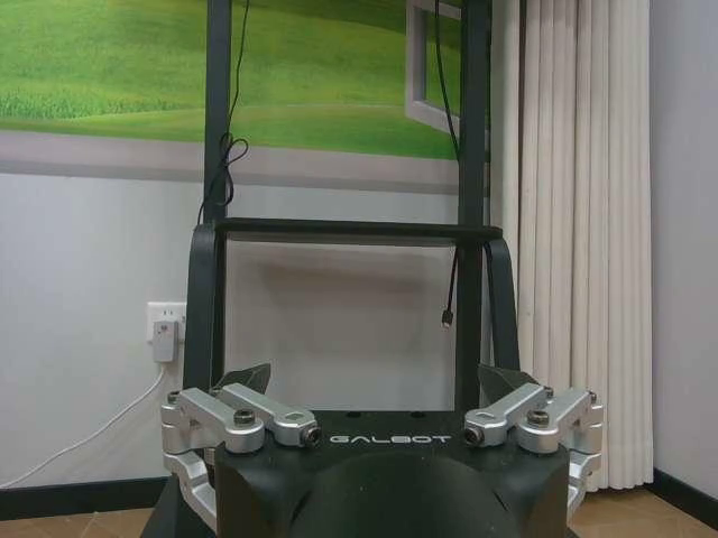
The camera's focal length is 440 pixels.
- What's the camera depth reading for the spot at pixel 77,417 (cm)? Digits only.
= 89.4
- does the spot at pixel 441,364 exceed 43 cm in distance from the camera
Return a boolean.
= True
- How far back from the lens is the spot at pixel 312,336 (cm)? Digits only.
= 99.3
